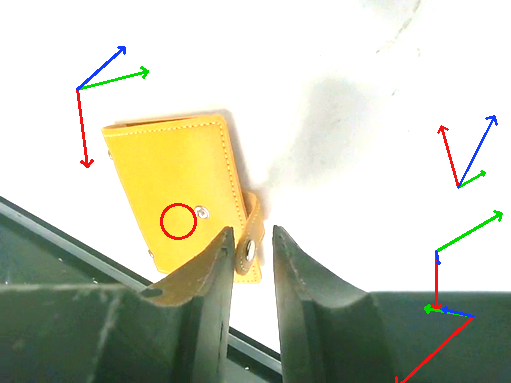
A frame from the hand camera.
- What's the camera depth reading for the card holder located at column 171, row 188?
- approximately 7.1 in
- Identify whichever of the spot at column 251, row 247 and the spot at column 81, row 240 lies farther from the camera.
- the spot at column 81, row 240
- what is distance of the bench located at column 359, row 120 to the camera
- approximately 5.8 in
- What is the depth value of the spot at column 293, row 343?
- approximately 3.0 in
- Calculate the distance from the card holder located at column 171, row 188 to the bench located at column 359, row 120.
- approximately 4.2 in
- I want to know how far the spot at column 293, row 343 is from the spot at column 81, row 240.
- approximately 9.4 in
